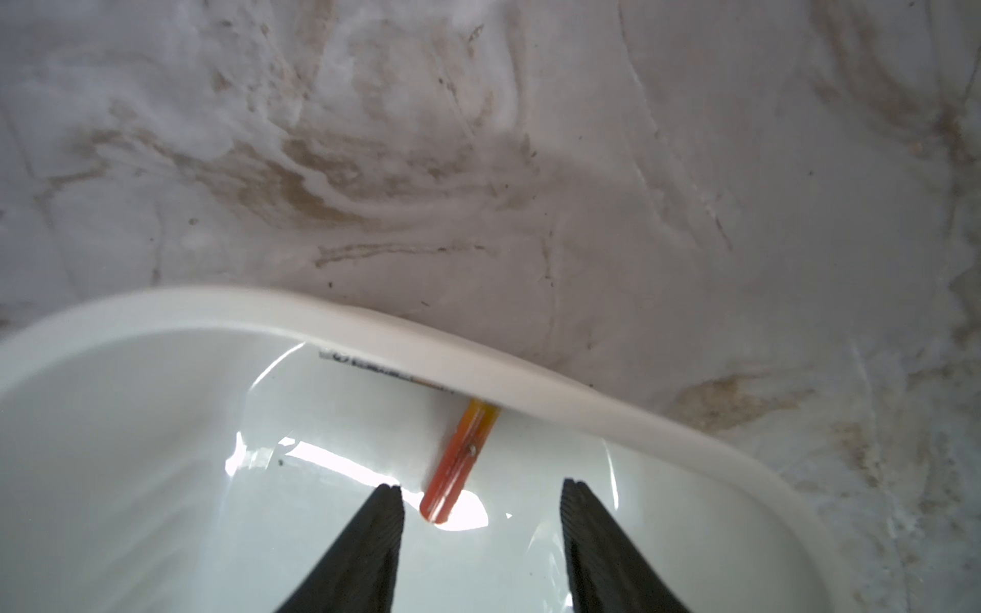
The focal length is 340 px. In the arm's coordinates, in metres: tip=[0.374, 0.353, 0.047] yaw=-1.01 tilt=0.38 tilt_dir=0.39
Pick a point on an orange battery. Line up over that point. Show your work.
Orange battery: at (482, 414)
Where the gripper would land: (481, 457)
Gap right in the image ≈ 0.000 m
Gap up in the image ≈ 0.014 m
Image right, in the arm's axes = (cos(yaw), sin(yaw)) = (cos(-1.01), sin(-1.01)) = (0.532, -0.847)
Image up, in the arm's axes = (-sin(yaw), cos(yaw)) = (0.847, 0.532)
Move = gap right × image right + gap up × image up = 0.000 × (0.532, -0.847) + 0.014 × (0.847, 0.532) = (0.012, 0.007) m
Target = tip + move = (0.374, 0.353) + (0.012, 0.007) = (0.386, 0.360) m
Length of the move = √(0.012² + 0.007²) = 0.014 m
Lined up before the move (within 0.02 m)? 0.014 < 0.02, so yes
